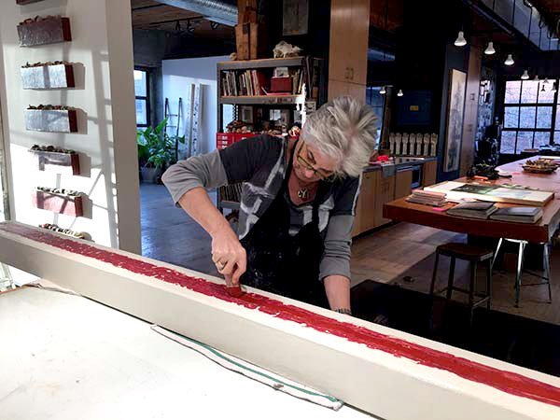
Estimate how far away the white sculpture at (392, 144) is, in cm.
809.4
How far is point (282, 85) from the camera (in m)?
5.039
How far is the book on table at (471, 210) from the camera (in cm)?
310.2
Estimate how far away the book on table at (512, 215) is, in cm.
292.2
